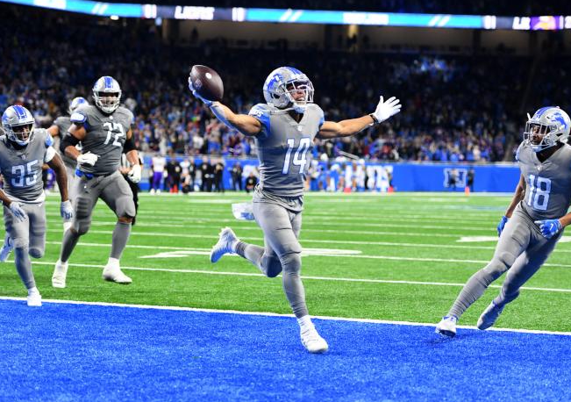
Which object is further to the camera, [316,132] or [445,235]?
[445,235]

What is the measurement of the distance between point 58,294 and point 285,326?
3659 mm

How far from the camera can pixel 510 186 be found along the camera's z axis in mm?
73209

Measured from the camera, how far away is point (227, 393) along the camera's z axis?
9.52 m

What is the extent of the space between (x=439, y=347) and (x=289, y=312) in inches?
117

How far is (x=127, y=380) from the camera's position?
33.1 ft

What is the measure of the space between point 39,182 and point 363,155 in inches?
2381

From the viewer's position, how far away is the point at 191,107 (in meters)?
78.1

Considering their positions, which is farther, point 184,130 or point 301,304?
point 184,130

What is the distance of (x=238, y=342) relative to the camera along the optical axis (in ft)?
40.5

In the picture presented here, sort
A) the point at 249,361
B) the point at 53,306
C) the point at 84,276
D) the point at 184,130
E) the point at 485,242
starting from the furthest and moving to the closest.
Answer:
1. the point at 184,130
2. the point at 485,242
3. the point at 84,276
4. the point at 53,306
5. the point at 249,361

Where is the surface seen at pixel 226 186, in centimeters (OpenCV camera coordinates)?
(-208, -51, 6751)

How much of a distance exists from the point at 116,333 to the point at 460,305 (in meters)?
2.34

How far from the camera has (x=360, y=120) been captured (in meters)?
13.5

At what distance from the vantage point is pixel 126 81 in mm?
79390

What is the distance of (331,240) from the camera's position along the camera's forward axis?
2898 cm

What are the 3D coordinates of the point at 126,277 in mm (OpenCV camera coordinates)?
(-1511, 730, 18150)

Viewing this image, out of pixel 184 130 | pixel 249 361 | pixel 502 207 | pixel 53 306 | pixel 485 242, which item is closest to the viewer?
pixel 249 361

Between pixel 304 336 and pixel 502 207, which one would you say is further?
pixel 502 207

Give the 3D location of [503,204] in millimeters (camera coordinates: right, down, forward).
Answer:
(6202, 88, 54316)

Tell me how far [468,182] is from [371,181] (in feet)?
13.4

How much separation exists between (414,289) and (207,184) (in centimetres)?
4579

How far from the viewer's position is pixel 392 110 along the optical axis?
13940 millimetres
